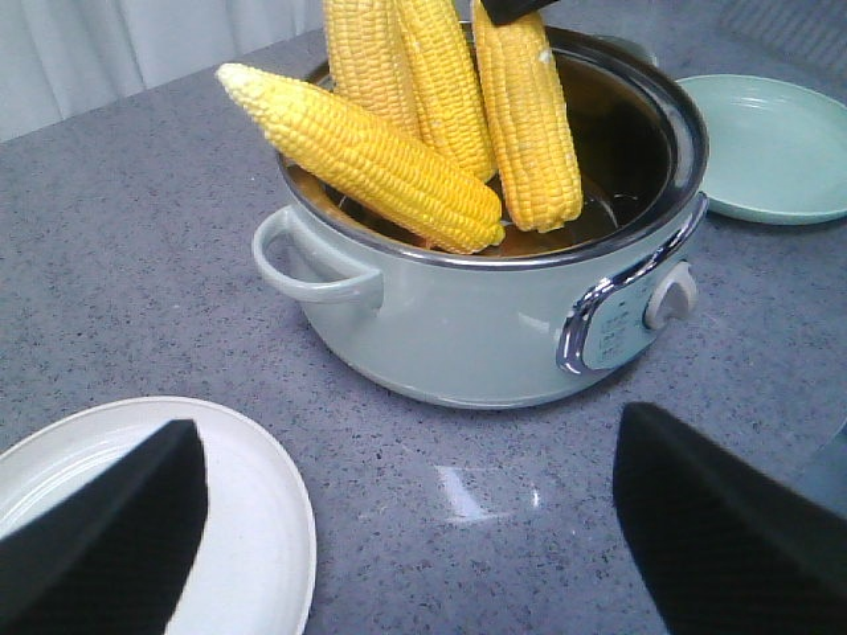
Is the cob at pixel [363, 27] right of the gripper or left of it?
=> Left.
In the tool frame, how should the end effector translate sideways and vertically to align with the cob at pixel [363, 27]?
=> 2.1 cm to the left; 7.2 cm up.
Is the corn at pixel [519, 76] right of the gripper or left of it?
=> Right.
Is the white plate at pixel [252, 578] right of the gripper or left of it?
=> Left.
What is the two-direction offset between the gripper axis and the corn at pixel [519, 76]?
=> 6.5 cm to the right; 4.7 cm up.
